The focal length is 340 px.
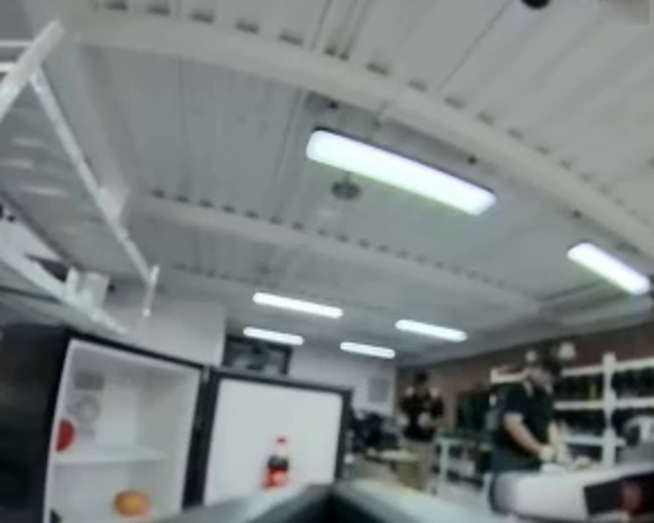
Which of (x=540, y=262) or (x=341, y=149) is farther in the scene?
(x=540, y=262)

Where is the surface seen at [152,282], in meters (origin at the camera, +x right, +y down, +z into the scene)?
(-1.286, 0.132, 2.342)

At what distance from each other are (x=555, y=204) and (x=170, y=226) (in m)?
3.83

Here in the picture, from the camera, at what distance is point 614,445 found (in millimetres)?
2747

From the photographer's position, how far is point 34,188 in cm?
121.5

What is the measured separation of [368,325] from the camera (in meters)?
5.16

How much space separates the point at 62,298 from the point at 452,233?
3.09m

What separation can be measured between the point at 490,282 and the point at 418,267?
1079 mm

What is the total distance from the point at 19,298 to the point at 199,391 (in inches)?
47.56

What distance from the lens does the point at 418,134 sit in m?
2.18

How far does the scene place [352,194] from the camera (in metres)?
2.20

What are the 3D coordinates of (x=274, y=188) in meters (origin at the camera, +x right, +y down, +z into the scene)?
(-0.459, -0.646, 2.962)

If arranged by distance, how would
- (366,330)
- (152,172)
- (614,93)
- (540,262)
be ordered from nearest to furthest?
(614,93) → (152,172) → (540,262) → (366,330)

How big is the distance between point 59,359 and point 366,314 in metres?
4.75

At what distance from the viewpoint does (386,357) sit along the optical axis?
521.6 cm

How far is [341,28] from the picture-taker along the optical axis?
1.60m

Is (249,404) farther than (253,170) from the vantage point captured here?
No

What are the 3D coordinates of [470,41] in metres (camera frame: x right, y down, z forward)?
(0.709, -1.133, 1.542)

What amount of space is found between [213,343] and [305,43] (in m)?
4.57

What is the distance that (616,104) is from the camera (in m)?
1.59

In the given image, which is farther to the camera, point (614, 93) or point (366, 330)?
point (366, 330)

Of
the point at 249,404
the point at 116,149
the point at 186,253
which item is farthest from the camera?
the point at 186,253

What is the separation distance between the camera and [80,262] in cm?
207.4
